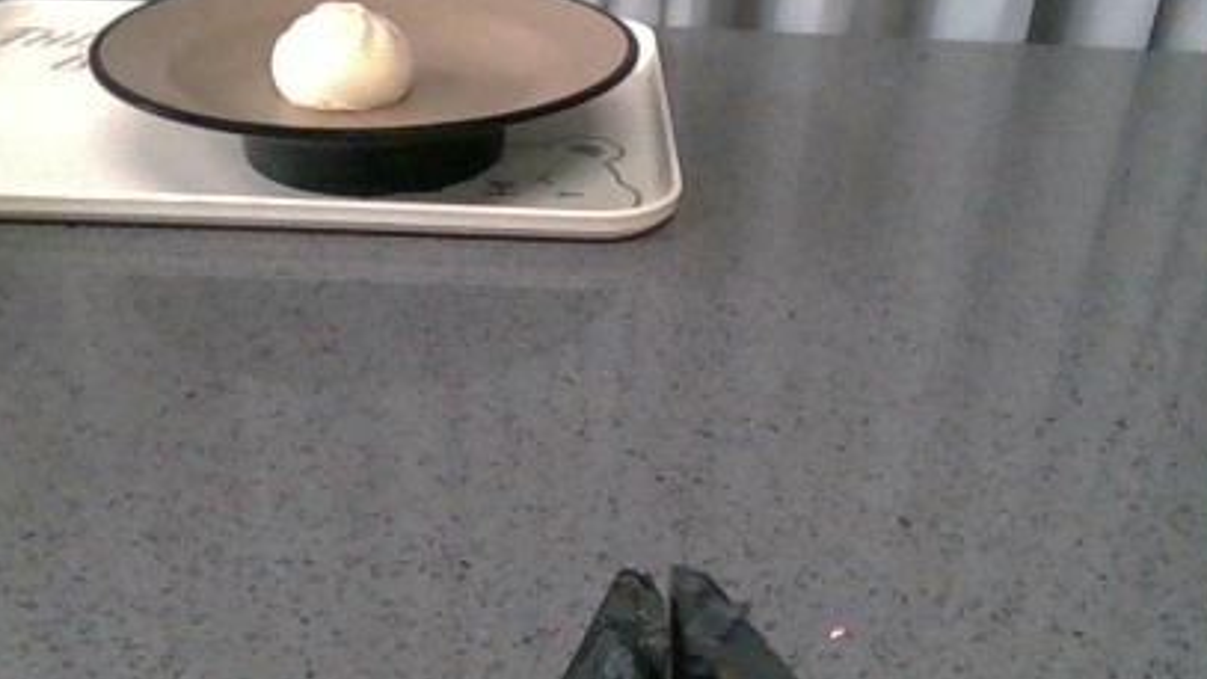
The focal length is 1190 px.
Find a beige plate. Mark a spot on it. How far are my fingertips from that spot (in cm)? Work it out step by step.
Where the fingertips would meet: at (630, 602), depth ~ 10.0 cm
Beige plate: at (508, 54), depth ~ 54.9 cm
Ahead = object depth - fingertip depth = 54.9 - 10.0 = 44.9 cm
Right of the fingertips ~ -2.2 cm
Down from the fingertips ~ -15.4 cm
Distance = sqrt(ahead**2 + right**2 + down**2) = sqrt(44.9**2 + (-2.2)**2 + (-15.4)**2) = 47.5 cm
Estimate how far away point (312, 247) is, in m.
0.436
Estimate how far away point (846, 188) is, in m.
0.500
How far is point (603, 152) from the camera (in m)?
0.514
